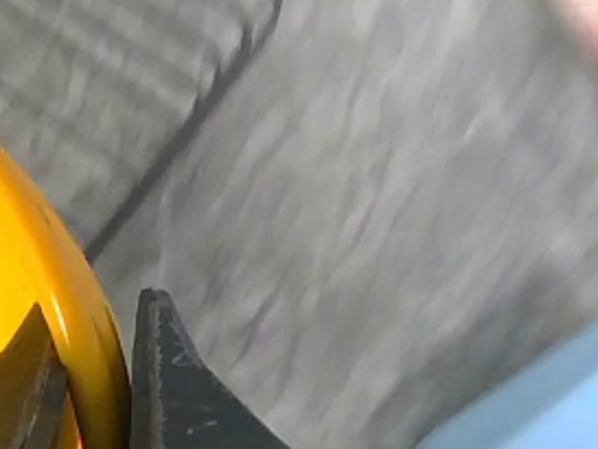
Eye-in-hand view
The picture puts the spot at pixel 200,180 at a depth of 14.6 inches.
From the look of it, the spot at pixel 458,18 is 16.1 inches from the camera.
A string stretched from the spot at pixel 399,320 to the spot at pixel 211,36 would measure 5.9 inches.
